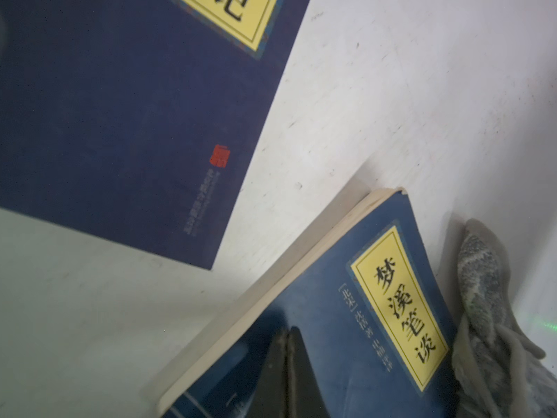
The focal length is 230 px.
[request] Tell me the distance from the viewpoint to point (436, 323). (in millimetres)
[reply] Roughly 132 mm.
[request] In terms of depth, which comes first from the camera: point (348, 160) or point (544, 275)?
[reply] Point (348, 160).
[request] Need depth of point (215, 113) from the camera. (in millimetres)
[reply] Roughly 81 mm.
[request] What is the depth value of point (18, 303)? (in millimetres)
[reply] Roughly 67 mm.
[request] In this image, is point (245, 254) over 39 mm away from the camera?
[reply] Yes.
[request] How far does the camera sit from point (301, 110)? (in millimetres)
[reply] Roughly 99 mm.
